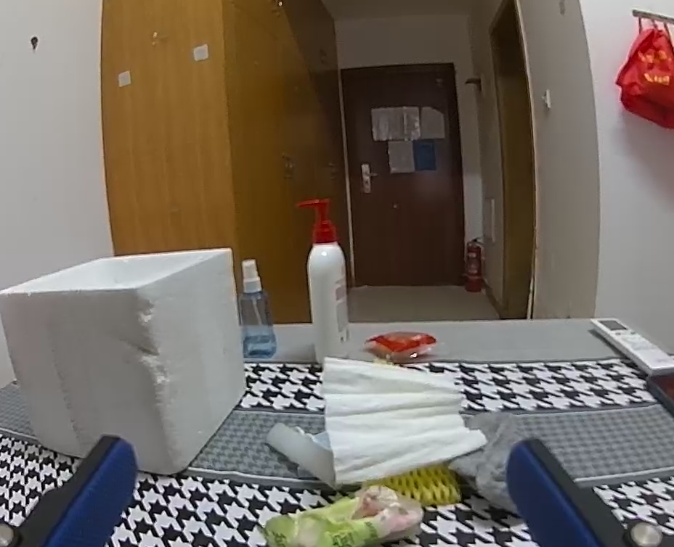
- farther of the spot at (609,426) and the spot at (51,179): spot at (51,179)
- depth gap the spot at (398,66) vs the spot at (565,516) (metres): 3.67
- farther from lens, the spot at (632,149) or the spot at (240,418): spot at (632,149)
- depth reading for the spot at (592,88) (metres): 1.20
